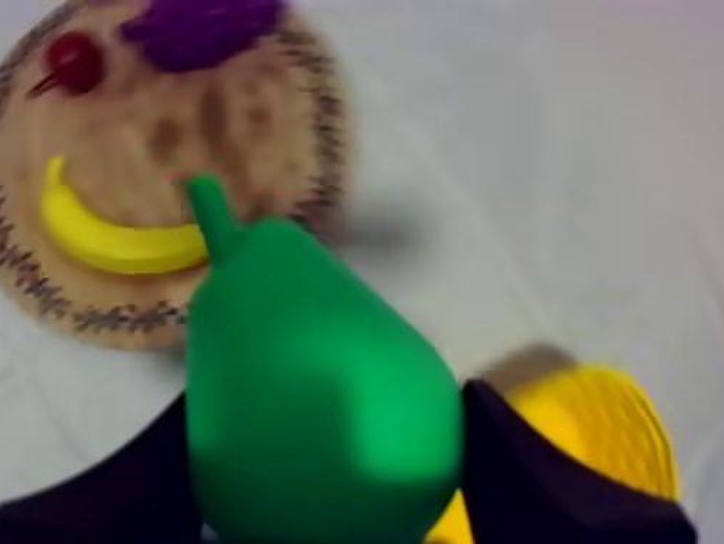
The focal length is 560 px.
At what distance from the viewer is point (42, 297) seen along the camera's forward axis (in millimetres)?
354

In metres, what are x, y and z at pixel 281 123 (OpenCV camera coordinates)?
(-0.060, -0.110, 0.404)

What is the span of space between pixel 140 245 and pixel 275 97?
15.0 cm

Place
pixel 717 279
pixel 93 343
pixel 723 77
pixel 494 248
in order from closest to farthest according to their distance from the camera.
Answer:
pixel 93 343, pixel 494 248, pixel 717 279, pixel 723 77

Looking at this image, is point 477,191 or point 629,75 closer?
point 477,191

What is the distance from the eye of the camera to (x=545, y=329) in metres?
0.43

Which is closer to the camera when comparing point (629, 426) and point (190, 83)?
point (629, 426)

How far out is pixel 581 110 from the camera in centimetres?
46.2

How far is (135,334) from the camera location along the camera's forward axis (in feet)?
1.19

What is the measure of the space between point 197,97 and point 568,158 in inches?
12.14

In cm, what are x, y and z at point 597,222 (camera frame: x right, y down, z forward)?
(20.2, -4.3, 45.1)

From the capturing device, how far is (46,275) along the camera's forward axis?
1.173 feet

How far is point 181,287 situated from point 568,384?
28.0 centimetres

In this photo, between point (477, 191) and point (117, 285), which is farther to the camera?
point (477, 191)

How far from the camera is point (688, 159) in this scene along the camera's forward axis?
0.48 m

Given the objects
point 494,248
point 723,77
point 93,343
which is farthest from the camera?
point 723,77

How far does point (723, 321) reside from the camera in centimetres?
46.9

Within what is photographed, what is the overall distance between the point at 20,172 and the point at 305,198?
0.727 ft

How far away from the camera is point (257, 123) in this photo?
15.90 inches

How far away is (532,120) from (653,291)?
187mm

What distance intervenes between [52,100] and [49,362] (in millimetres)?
201

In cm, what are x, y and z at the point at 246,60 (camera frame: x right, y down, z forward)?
(-8.9, -16.4, 40.7)

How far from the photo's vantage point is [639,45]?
0.49m
